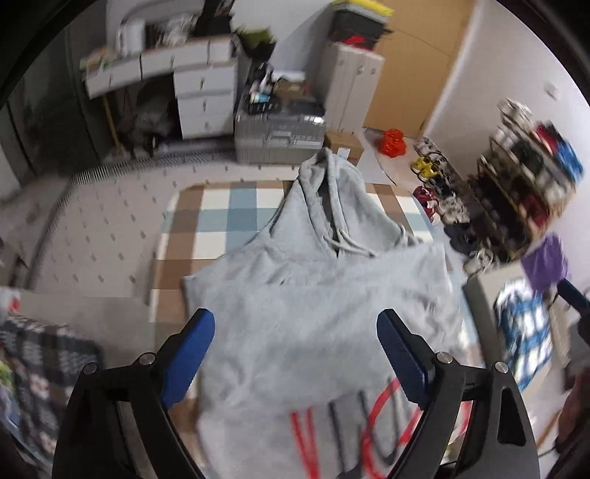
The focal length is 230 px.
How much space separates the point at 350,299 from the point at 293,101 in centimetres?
96.4

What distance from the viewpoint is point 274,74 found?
0.887 meters

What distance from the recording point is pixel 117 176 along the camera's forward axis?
0.986m

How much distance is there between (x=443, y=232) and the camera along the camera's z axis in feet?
3.454

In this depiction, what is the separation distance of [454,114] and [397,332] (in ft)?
7.181

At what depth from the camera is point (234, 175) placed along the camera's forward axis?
107.3 cm

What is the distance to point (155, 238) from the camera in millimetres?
847

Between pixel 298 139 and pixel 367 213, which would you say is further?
pixel 298 139

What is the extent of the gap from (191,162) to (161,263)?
3.292 feet

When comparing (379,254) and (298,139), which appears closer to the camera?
(379,254)

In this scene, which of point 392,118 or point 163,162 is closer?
point 163,162

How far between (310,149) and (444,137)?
143.2cm

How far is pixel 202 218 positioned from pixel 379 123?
188.0 centimetres

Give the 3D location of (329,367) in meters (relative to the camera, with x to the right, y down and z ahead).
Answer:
(0.047, 0.148, 0.263)

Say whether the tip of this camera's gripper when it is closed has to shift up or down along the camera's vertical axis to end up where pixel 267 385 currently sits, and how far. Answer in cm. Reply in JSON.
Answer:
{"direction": "down", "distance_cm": 13.3}

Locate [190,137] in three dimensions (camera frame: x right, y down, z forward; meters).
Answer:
(-0.601, -0.674, 1.120)

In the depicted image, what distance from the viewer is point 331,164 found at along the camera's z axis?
16.19 inches

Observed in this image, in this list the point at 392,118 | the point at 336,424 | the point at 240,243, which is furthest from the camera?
the point at 392,118

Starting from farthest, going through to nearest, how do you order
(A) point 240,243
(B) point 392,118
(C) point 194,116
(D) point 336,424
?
(B) point 392,118, (C) point 194,116, (A) point 240,243, (D) point 336,424

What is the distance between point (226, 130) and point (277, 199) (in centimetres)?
100.7

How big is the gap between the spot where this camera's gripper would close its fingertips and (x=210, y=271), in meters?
0.209

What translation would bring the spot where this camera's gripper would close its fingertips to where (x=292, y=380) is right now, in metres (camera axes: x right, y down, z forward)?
(0.000, 0.127, 0.125)

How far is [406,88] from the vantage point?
1302mm

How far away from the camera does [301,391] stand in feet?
0.819

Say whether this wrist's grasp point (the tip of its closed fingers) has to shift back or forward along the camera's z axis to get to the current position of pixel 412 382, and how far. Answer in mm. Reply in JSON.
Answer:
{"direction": "back", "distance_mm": 59}

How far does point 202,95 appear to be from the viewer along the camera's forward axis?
912 millimetres

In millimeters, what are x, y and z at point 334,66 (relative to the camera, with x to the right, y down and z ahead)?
(214, -960, 873)
